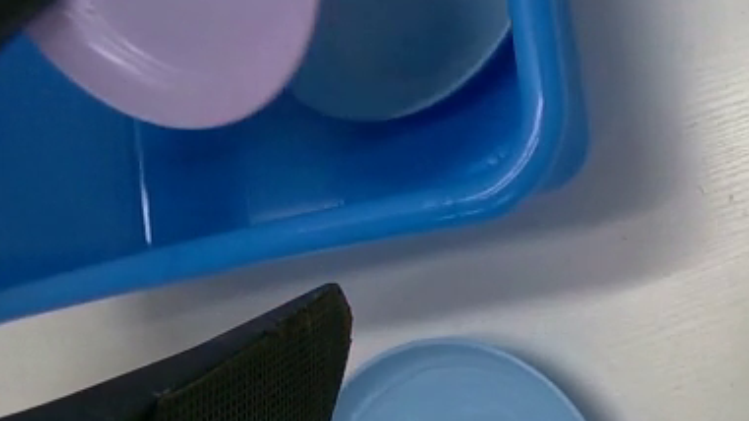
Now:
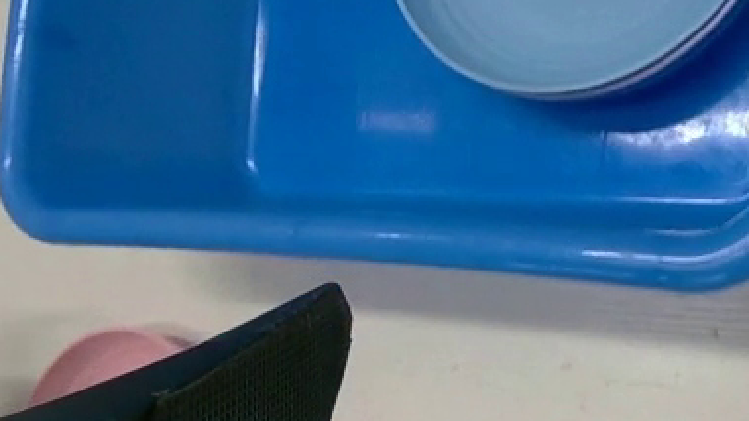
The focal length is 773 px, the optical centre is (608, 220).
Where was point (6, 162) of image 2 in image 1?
out of view
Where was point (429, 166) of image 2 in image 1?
[310, 191]
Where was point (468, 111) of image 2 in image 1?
[332, 136]
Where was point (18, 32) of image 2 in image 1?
out of view
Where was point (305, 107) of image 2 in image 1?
[194, 174]
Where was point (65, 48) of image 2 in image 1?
out of view
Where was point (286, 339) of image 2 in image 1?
on the gripper
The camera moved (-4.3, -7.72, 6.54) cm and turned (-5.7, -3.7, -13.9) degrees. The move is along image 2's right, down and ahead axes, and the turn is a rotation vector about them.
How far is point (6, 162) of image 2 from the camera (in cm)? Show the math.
In image 1: out of view, so can't triangulate
Depth ~ 36.9 cm
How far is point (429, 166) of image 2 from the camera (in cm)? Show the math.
In image 1: (310, 191)
Lens distortion: small
With the camera's turn undone = (310, 191) rotated by (5.7, 3.7, 13.9) degrees = (387, 51)
Parallax in y = 51 - 166 = -115 px
Pixels from centre = 51 - 220 = -169 px
Depth = (focal length * move down - pixels from centre * move ahead) / parallax = (773 * (-7.72) - (-169) * 6.54) / (-115) = (-5967.56 - (-1105.26)) / (-115) = -4862.3 / (-115) = 42.3 cm
